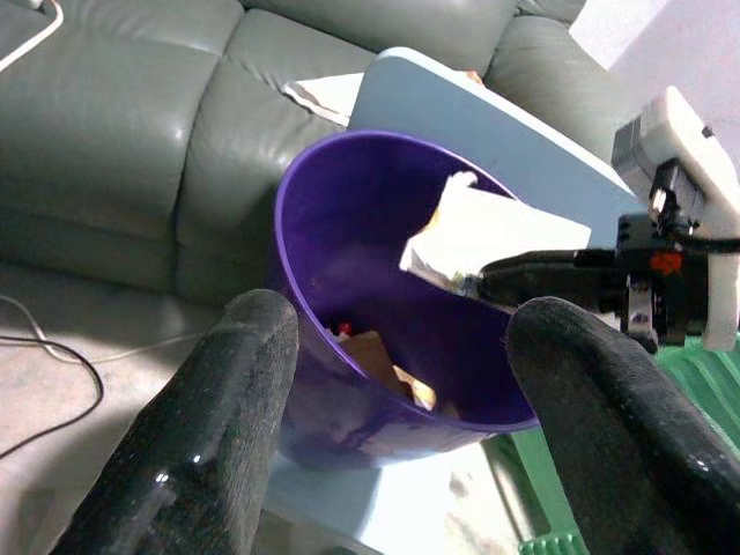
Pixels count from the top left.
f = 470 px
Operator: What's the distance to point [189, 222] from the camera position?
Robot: Somewhere near 60.4 cm.
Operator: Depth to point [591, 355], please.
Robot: Roughly 7.4 cm.
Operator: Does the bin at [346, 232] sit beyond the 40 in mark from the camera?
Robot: no
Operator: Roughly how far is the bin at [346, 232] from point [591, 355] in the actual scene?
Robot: Estimated: 42.9 cm.
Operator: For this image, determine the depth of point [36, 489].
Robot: Point [36, 489] sits about 63.7 cm away.
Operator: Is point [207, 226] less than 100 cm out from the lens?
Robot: yes
